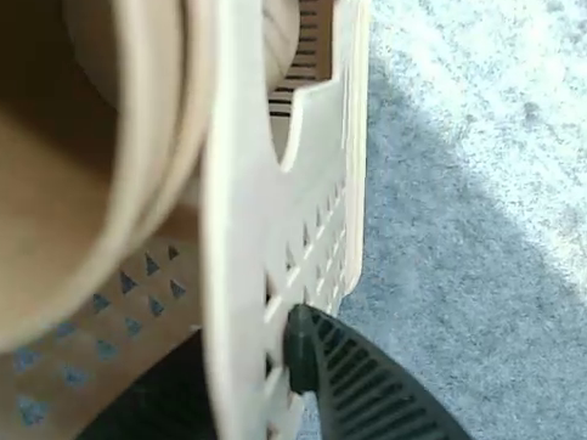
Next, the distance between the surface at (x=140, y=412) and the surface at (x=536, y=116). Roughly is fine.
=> 211 mm
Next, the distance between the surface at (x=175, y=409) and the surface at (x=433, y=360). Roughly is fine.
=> 200 mm
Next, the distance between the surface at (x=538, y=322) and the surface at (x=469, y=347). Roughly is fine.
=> 36 mm
